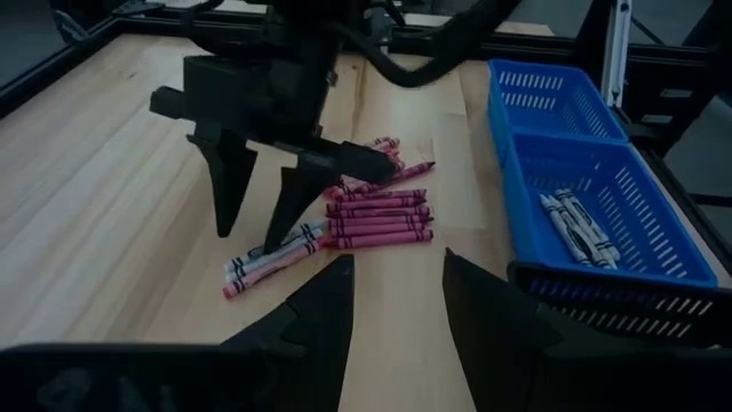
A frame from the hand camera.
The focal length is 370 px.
Q1. If the arm on the image's left takes whichever of the two is further left, which does it take, the pink-red crayon at column 413, row 236 or the pink crayon at column 243, row 284?
A1. the pink crayon

Q2. Which direction, right or left, do you sweep the pink crayon at column 243, row 284 to get it closer to the gripper, as the camera sees it?
A2. right

